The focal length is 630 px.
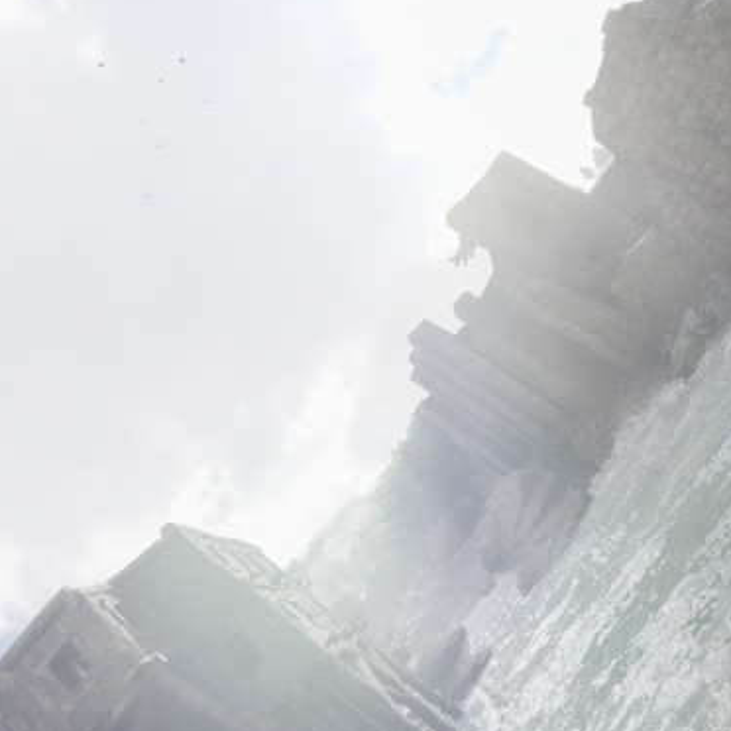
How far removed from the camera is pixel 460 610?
157ft

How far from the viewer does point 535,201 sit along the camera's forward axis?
1504 inches

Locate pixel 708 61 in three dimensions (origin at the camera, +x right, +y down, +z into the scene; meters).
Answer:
(8.90, -7.92, 16.02)

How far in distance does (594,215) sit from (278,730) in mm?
31818

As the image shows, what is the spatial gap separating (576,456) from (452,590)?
35062 millimetres

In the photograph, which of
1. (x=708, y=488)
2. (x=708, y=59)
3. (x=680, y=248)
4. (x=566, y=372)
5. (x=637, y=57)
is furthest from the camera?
(x=566, y=372)

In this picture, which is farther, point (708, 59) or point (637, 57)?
point (637, 57)

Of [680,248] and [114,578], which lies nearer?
[114,578]

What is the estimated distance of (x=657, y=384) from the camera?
25.7m

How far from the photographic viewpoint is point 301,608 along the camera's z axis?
21.0 m

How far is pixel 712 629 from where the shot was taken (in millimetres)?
9524

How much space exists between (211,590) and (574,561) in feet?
42.3

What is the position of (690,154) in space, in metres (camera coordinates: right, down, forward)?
(9.71, -6.36, 18.57)

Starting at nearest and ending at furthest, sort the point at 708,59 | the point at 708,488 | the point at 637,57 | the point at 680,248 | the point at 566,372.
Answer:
the point at 708,488 → the point at 708,59 → the point at 637,57 → the point at 680,248 → the point at 566,372

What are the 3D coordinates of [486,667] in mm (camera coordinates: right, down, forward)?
(4661, 11569, 24988)

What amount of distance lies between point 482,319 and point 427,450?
128 ft

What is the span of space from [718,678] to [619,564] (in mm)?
9002

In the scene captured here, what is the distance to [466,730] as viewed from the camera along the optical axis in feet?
68.4

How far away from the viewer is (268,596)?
58.9 ft

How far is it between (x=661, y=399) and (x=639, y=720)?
16.3m

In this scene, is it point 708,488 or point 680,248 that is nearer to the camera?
point 708,488

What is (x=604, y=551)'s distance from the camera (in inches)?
777

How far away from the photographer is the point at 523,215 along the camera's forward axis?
42.1m
